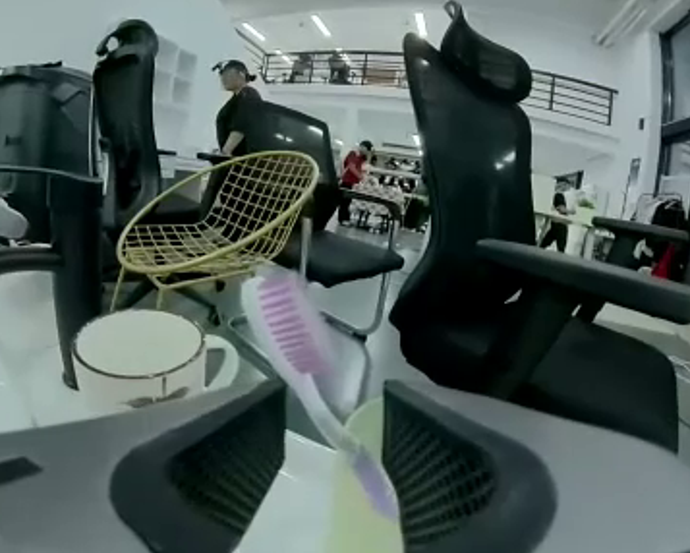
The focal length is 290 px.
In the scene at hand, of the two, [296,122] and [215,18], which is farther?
[215,18]

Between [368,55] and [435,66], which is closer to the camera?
[435,66]

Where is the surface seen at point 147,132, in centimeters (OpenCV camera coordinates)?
(-65.1, -45.7, 76.9)

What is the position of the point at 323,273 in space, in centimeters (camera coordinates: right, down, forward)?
(-5.8, -0.7, 79.4)

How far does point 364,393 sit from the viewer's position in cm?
96.1

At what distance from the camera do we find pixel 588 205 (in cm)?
124.1

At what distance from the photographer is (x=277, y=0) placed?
14.314 feet

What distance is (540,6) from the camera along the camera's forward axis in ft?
10.44

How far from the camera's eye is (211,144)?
297.3 cm

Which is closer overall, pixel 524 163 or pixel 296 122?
pixel 524 163

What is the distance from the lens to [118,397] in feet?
0.39

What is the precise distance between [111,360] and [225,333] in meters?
1.11

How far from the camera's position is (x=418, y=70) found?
1.505 feet

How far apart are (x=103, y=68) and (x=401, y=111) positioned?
480.9cm

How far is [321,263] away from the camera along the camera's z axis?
813 millimetres

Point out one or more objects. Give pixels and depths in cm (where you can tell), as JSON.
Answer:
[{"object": "white mug", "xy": [138, 354], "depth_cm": 13.9}, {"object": "purple toothbrush", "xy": [294, 329]}, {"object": "pale green cup", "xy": [364, 552]}]

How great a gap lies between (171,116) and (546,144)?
5.70 metres

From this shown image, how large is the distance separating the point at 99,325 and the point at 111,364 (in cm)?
3.6
